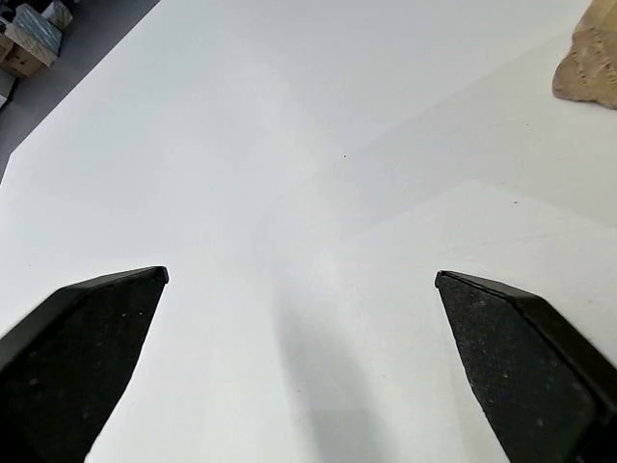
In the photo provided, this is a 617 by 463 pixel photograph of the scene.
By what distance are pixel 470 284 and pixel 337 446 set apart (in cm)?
7.4

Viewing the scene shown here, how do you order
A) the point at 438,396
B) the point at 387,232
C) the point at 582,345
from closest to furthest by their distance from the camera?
the point at 582,345 < the point at 438,396 < the point at 387,232

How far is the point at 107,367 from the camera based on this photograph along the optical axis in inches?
2.75

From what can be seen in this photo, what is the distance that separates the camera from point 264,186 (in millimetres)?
156

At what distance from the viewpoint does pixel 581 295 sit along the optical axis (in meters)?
0.09

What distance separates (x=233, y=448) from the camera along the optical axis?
0.12m

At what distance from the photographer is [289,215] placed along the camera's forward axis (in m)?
0.14

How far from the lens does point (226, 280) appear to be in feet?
0.49

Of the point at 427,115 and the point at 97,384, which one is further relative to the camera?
the point at 427,115

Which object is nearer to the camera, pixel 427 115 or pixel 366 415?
pixel 366 415

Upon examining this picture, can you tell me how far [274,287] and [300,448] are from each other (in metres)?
0.06

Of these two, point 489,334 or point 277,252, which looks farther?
point 277,252

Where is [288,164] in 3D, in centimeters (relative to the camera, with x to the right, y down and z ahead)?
(-1.0, -4.6, 15.4)

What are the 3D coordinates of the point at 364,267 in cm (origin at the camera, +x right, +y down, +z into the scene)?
(2.4, 0.6, 12.2)

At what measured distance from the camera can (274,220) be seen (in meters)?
0.15

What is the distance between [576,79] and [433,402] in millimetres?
128

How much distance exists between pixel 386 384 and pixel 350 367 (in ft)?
0.05

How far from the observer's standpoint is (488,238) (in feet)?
0.34

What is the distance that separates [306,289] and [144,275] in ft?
0.21

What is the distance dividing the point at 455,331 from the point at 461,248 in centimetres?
3.0

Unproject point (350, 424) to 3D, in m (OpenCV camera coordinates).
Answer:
(0.015, 0.062, 0.106)

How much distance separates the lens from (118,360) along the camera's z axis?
2.91 inches

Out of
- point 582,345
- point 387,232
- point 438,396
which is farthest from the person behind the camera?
point 387,232
